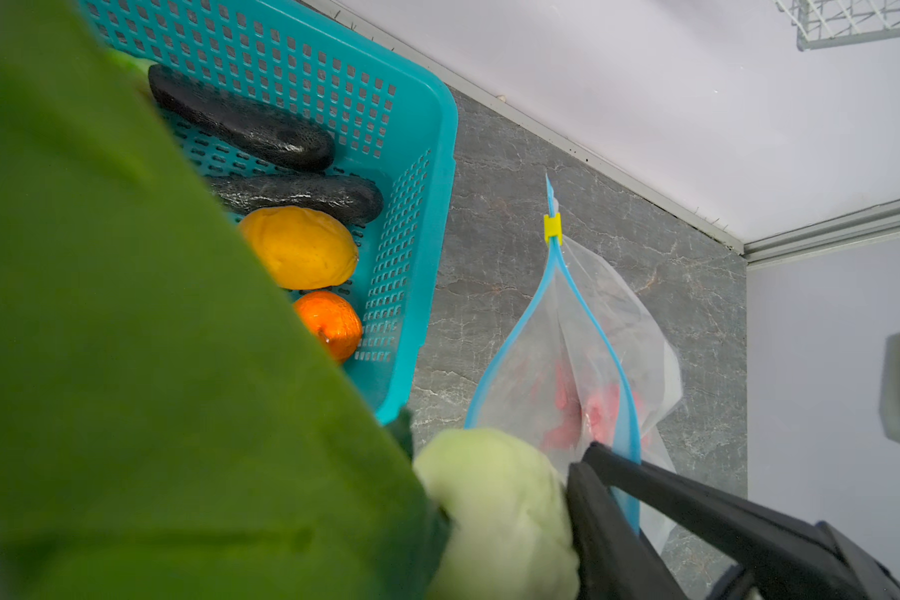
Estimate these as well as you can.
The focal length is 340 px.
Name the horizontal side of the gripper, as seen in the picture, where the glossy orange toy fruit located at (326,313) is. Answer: left
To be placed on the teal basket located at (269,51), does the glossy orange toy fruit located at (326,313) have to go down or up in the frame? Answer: up
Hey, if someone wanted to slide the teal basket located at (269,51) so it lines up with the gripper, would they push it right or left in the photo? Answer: right
